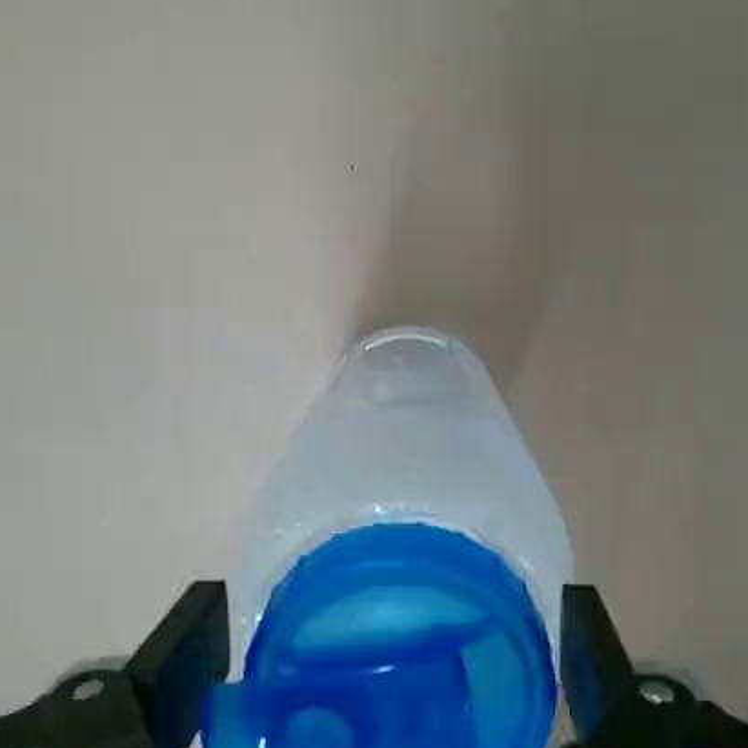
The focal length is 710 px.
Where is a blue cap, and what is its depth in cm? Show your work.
Position in the image: (401, 683)
Edge pixels: (246, 663), (550, 663)
Span in the image = 550 - 246 = 304 px
Physical span ≈ 5.7 cm
Depth = focal length * physical span / span in the image = 710 * 5.7 / 304 = 13.3 cm
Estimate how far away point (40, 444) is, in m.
0.366
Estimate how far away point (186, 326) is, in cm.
35.9
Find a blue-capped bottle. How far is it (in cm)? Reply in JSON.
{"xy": [404, 565], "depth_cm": 13.2}
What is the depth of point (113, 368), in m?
0.361
